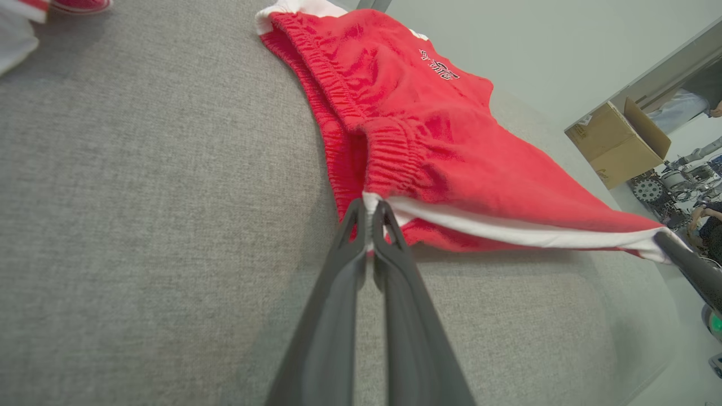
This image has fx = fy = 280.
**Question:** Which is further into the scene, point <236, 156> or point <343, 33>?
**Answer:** Point <343, 33>.

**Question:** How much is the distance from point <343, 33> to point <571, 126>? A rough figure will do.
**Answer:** 48 in.

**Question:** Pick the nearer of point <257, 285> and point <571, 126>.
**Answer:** Point <257, 285>.

